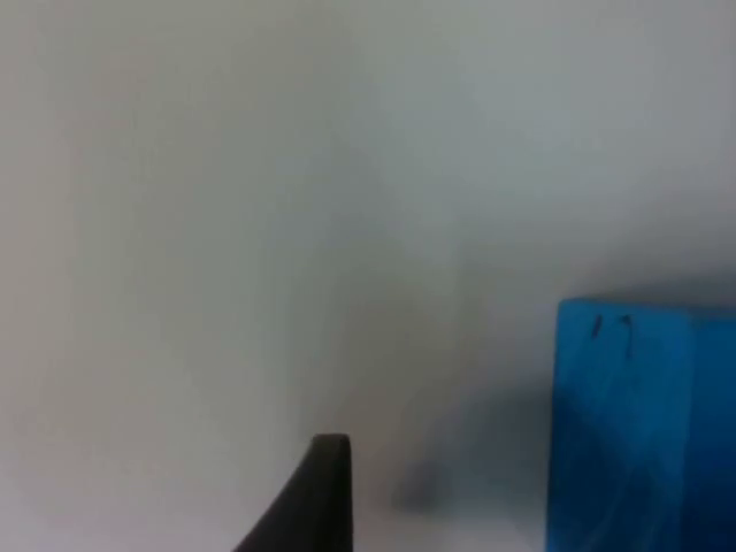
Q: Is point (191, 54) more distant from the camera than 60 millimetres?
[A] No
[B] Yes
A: B
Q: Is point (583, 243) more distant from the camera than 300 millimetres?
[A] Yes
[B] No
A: B
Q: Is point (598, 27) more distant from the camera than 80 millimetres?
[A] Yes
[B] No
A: A
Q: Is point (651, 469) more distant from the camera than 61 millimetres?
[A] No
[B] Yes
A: B
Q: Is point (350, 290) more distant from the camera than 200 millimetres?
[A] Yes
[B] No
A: B
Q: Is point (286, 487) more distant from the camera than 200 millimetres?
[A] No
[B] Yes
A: A
